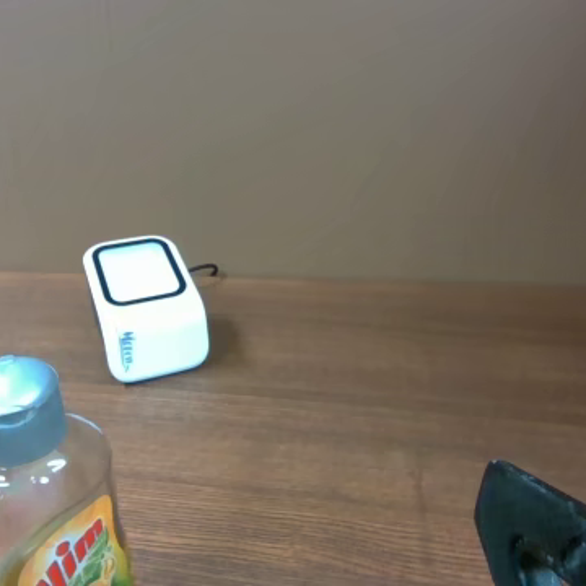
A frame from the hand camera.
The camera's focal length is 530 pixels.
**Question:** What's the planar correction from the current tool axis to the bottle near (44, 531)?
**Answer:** Left by 6.1 centimeters, down by 7.9 centimeters.

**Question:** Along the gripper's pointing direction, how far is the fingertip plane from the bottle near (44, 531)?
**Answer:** 5.8 centimeters.

